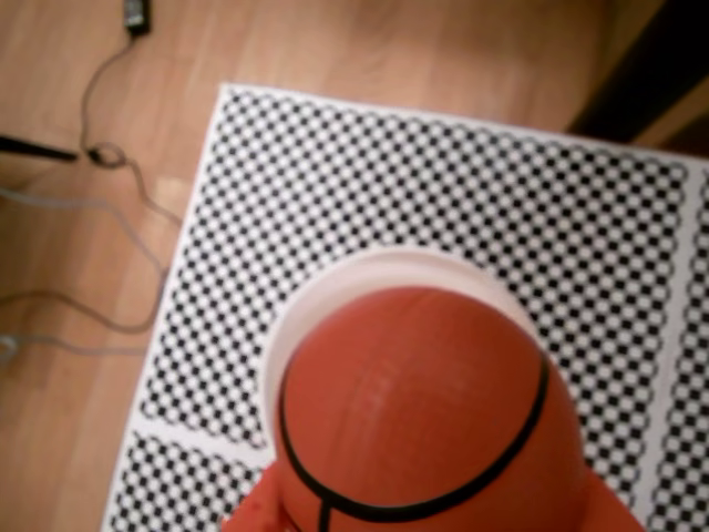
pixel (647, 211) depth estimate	8.5 inches
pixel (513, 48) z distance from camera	30.0 inches
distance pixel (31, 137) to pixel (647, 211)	48.0 inches
